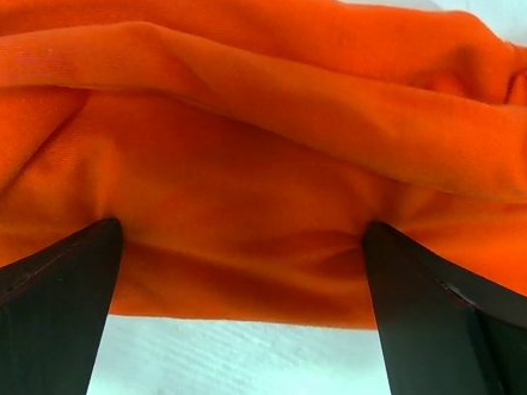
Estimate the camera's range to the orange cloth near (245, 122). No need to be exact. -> It's 131 mm away.
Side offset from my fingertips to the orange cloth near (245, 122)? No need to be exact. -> About 2 mm right.
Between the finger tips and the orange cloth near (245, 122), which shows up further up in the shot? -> The orange cloth near (245, 122) is further up in the shot.
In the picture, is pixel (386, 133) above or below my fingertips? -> In the picture, pixel (386, 133) is above the fingertips.
